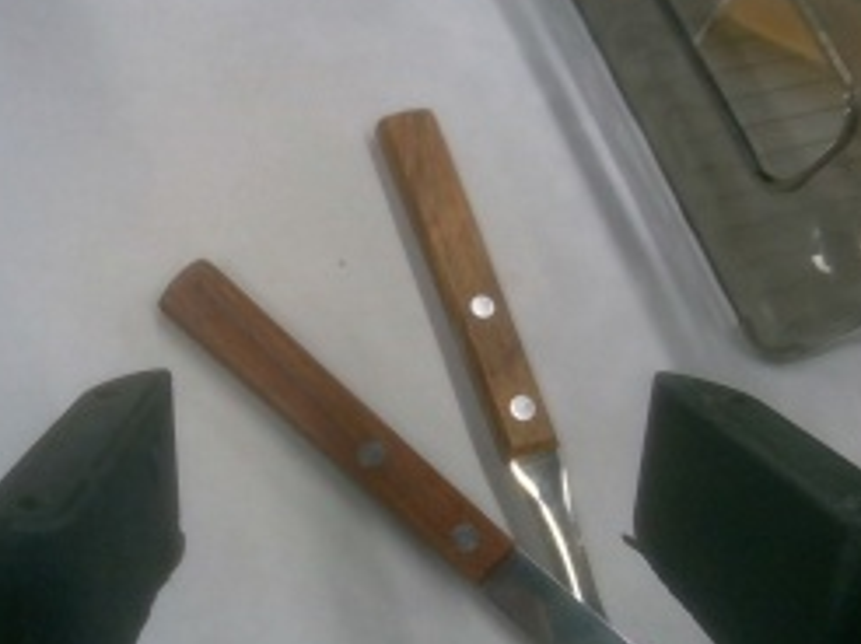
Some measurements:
| the wooden handle at column 211, row 309 max extent | 0.10 m |
